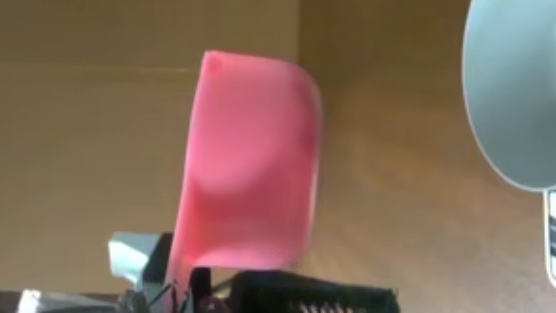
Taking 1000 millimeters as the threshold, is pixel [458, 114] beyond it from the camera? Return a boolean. False
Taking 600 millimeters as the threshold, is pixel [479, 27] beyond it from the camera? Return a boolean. False
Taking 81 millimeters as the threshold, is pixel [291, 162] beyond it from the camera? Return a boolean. True
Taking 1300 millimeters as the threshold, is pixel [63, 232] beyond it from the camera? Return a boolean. False
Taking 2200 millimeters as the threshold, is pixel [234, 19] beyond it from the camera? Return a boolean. False
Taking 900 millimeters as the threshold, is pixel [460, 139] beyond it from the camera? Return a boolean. False
